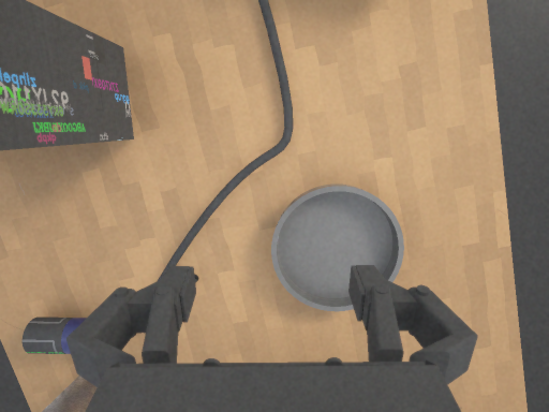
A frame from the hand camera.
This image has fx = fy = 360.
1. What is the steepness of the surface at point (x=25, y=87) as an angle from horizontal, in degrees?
roughly 90 deg
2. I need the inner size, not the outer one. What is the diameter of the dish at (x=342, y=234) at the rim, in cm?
roughly 8.4 centimetres
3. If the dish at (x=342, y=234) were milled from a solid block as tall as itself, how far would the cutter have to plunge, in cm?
roughly 1.1 centimetres
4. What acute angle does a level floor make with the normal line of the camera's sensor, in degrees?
roughly 77 deg
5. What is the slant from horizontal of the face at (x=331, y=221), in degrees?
roughly 0 deg
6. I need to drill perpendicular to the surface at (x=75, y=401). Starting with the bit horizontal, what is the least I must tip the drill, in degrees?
roughly 5 deg
